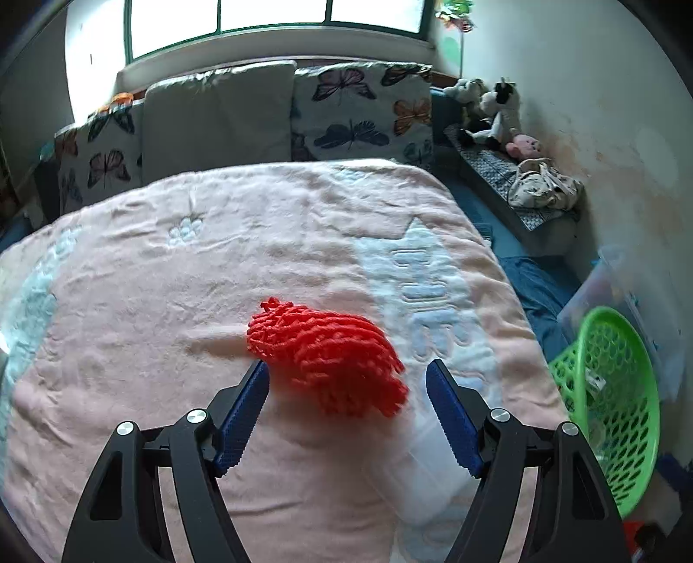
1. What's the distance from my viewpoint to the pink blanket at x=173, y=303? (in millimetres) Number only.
192
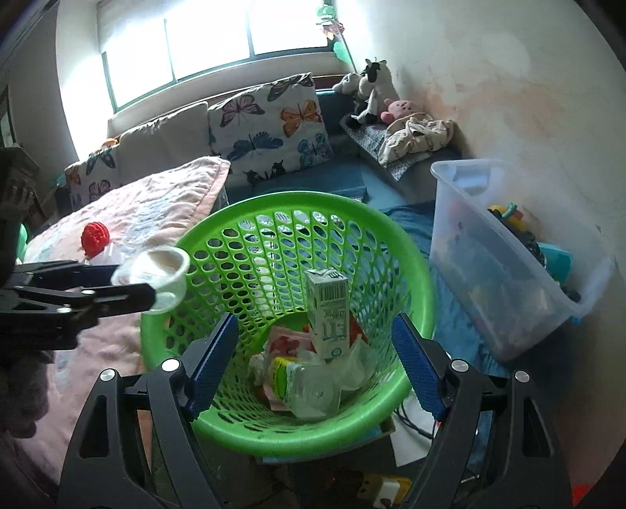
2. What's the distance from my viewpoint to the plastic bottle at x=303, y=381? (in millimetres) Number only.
206
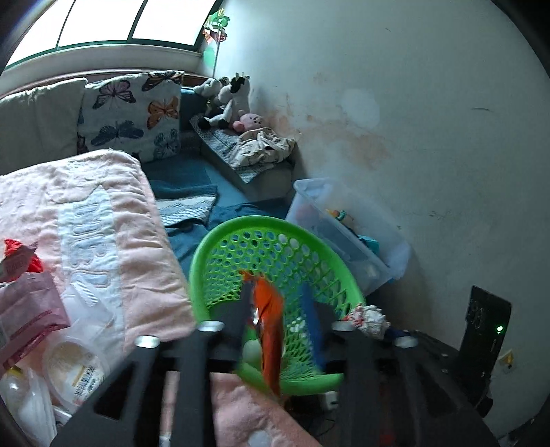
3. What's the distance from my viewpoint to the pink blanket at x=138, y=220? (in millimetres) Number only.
249
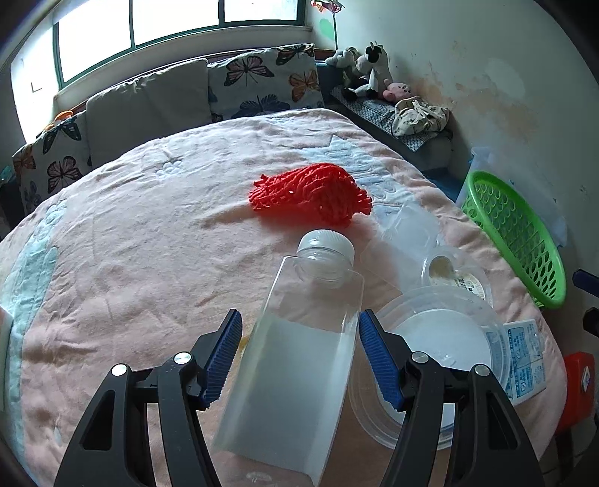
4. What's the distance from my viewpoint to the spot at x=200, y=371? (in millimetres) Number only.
68
